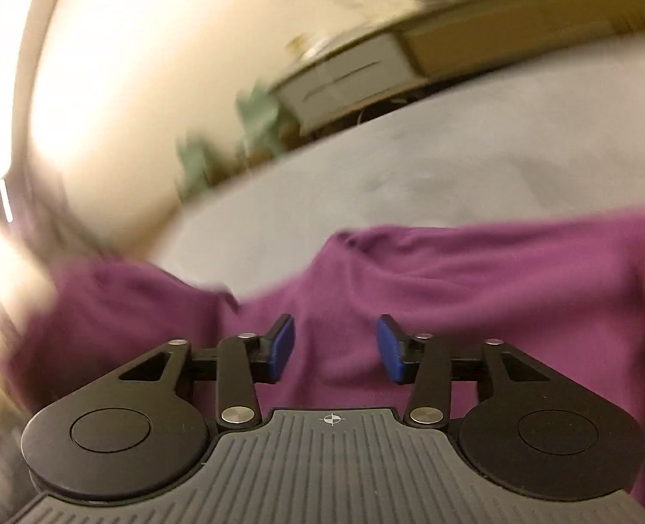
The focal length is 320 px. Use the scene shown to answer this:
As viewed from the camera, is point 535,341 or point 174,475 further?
point 535,341

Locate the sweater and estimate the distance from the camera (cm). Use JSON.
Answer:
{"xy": [479, 288], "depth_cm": 13.7}

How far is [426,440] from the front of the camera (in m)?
0.05

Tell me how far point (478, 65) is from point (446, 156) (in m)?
1.05

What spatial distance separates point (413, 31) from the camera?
3.002ft

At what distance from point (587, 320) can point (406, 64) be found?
1.27 meters

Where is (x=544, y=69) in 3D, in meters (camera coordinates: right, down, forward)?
(0.248, -0.216, 0.242)

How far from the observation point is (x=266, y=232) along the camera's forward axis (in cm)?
33.9

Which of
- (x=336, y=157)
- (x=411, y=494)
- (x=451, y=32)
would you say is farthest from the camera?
(x=451, y=32)

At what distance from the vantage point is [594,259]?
10.3 centimetres

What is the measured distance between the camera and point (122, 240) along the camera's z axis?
3.47m

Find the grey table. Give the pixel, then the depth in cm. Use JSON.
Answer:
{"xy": [415, 173], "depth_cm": 26.5}

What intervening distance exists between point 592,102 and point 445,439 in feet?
1.02

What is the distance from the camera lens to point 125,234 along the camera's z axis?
3436 mm

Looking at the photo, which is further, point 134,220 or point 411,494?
point 134,220

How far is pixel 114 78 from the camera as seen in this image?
177.4 cm

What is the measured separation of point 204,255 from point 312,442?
37.6cm

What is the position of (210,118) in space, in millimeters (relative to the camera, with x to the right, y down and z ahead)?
(-806, -1007, 1996)

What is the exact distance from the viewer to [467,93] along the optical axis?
0.30m
